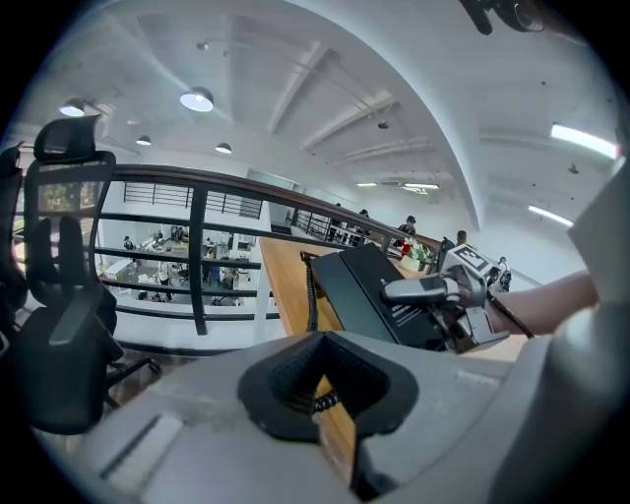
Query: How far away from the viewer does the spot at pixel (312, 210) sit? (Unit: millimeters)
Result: approx. 796 mm
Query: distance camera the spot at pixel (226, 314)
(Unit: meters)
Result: approx. 0.877 m
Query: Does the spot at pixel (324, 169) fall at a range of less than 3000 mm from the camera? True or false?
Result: false
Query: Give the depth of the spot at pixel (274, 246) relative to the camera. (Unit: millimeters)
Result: approx. 592 mm
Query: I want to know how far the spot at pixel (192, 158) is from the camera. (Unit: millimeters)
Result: approx. 4271 mm
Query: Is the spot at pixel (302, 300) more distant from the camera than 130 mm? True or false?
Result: true
